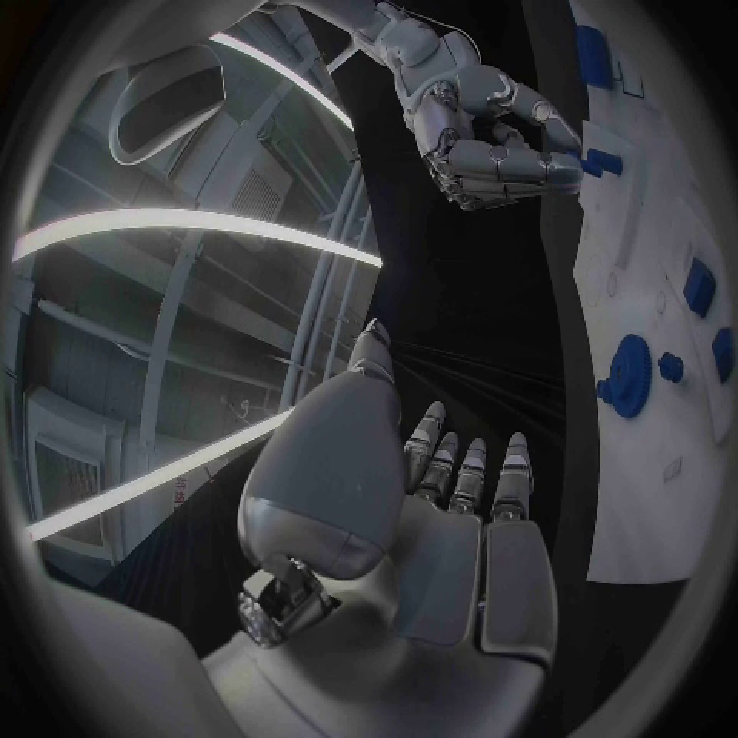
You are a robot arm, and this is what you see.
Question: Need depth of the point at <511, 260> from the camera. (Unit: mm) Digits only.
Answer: 968

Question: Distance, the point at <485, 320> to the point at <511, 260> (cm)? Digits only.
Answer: 33.8

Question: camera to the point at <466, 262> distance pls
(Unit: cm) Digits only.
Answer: 120.9

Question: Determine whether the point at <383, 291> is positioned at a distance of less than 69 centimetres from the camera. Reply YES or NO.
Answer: NO

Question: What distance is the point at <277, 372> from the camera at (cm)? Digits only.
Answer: 222.7

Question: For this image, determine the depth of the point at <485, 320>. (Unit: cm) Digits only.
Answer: 104.1

